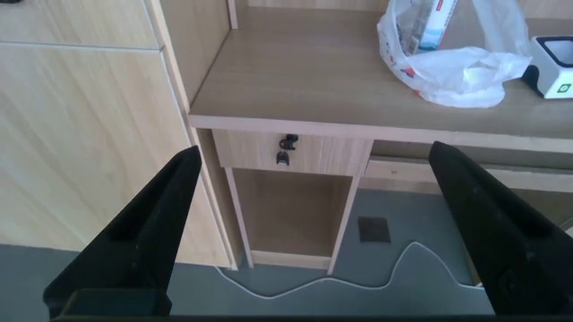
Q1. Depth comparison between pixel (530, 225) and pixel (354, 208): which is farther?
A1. pixel (354, 208)

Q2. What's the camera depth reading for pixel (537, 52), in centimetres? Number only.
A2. 52

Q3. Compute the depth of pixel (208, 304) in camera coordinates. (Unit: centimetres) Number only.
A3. 91

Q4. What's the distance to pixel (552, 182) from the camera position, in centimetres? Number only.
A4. 56

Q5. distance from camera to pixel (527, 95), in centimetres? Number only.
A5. 53

